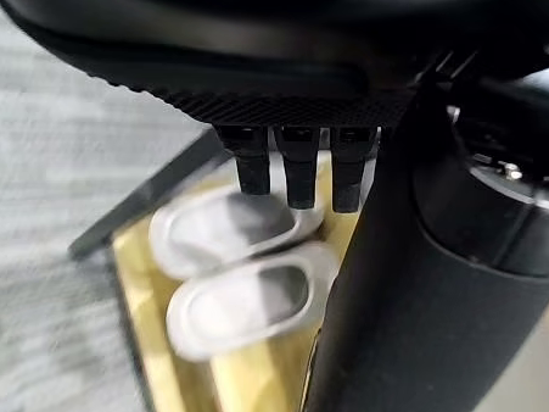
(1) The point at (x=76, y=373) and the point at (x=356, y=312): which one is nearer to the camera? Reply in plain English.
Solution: In this photo, of the point at (x=76, y=373) and the point at (x=356, y=312), the one closer to the camera is the point at (x=356, y=312).
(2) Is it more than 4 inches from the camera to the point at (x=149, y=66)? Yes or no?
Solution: No.
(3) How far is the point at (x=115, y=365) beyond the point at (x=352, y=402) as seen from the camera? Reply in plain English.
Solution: The extra depth of the point at (x=115, y=365) over the point at (x=352, y=402) is 22.0 inches.
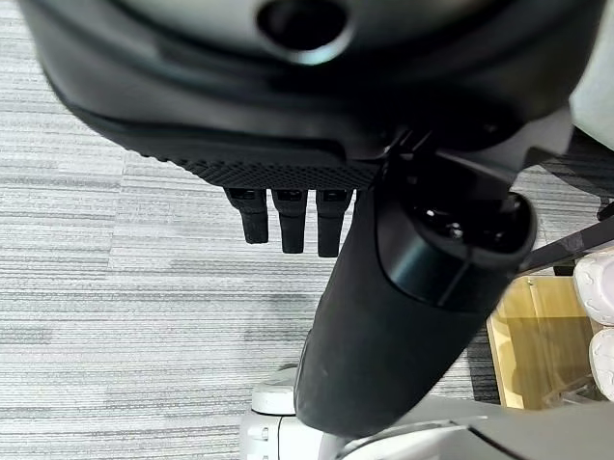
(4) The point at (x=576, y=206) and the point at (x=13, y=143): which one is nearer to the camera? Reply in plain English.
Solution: In this photo, of the point at (x=576, y=206) and the point at (x=13, y=143), the one closer to the camera is the point at (x=13, y=143).
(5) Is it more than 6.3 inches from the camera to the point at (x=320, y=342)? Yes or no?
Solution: No.
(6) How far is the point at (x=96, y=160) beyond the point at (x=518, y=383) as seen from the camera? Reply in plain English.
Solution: The extra depth of the point at (x=96, y=160) over the point at (x=518, y=383) is 4.0 inches.
